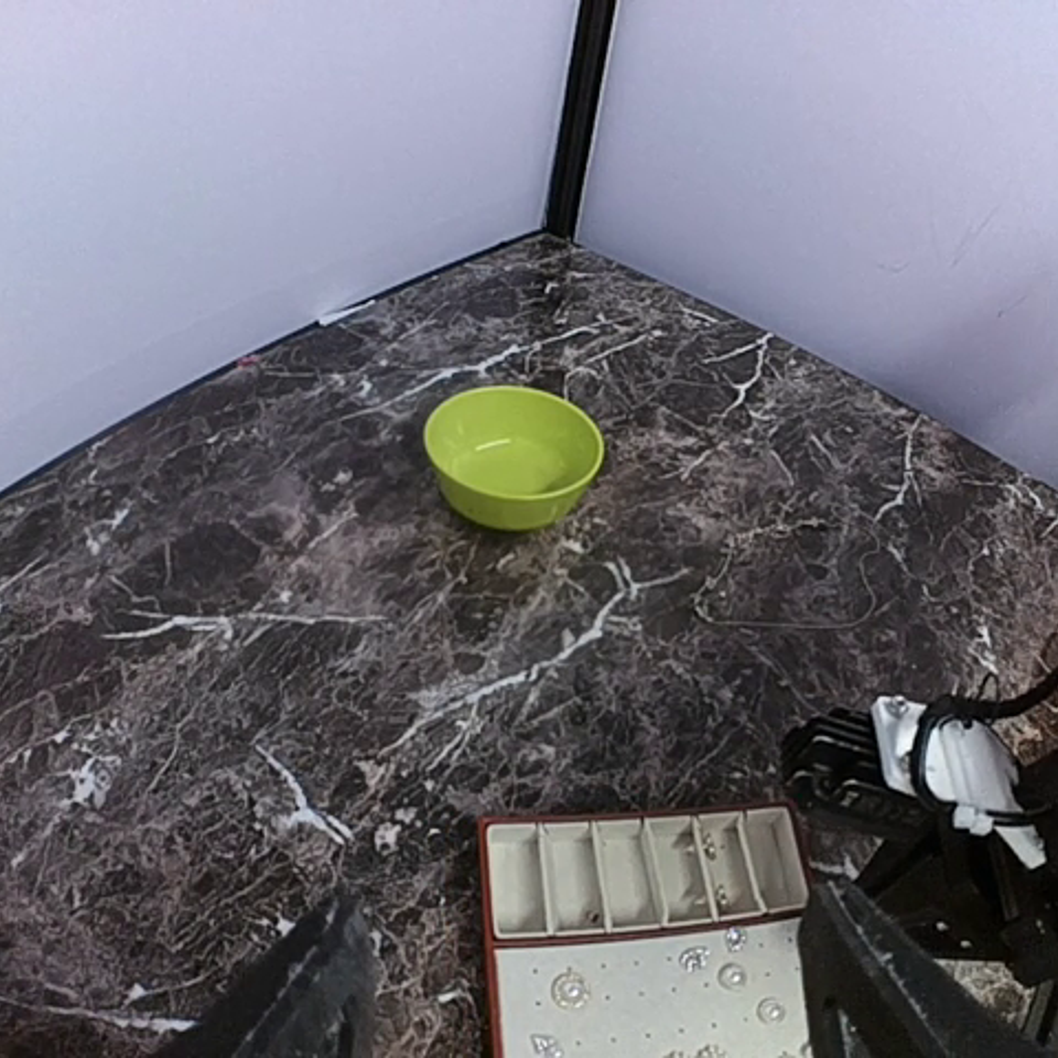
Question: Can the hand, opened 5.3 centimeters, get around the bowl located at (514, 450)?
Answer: no

